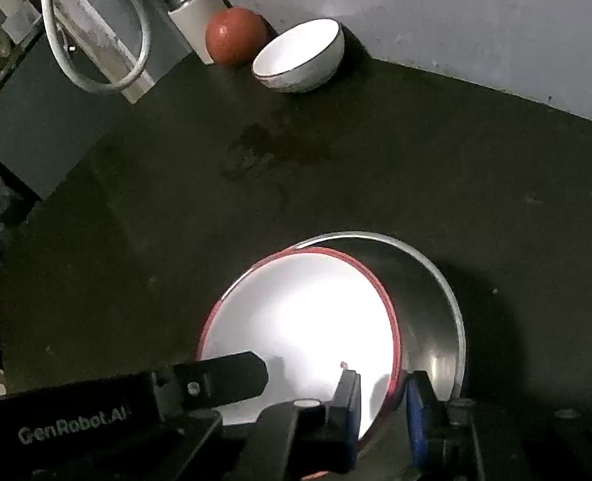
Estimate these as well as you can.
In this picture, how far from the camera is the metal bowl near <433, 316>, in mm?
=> 166 mm.
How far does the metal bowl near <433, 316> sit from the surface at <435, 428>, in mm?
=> 76 mm.
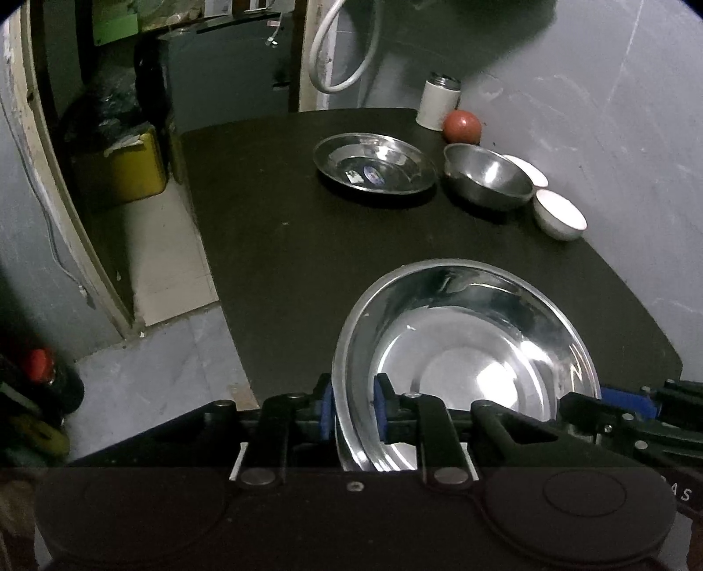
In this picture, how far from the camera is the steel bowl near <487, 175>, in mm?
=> 408 mm.
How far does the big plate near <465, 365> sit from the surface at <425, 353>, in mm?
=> 26 mm.
